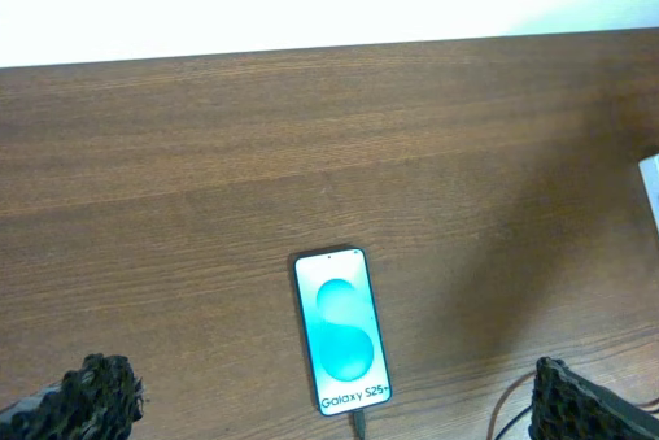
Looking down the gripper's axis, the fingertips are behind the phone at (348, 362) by 250 millimetres.
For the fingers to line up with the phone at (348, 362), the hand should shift 6 millimetres to the right.
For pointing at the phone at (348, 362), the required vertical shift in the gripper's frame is down.
